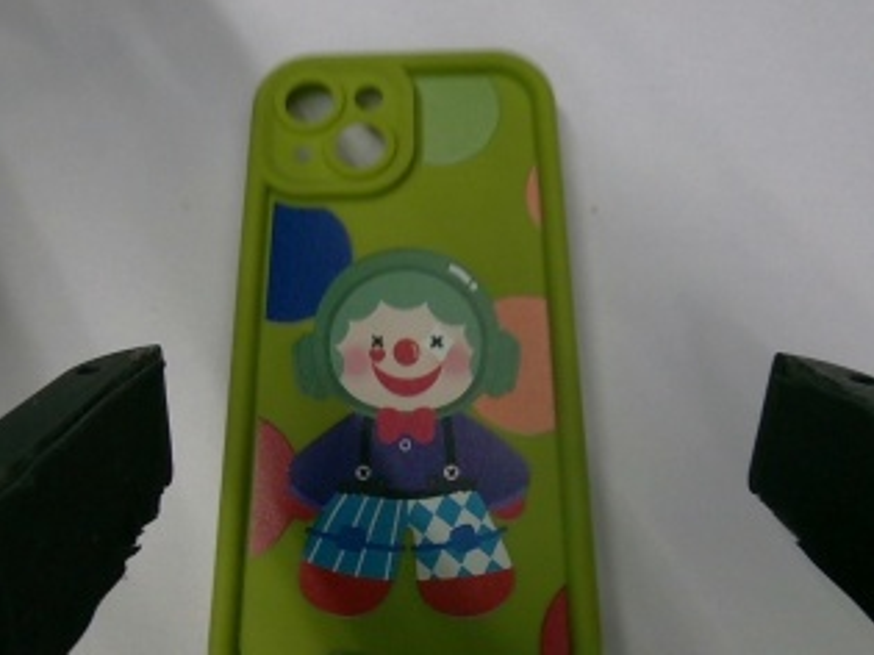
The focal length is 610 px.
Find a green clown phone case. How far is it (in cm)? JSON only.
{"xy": [406, 512], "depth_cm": 12.2}
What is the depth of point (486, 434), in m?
0.126
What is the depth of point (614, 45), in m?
0.166
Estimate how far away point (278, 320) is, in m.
0.135
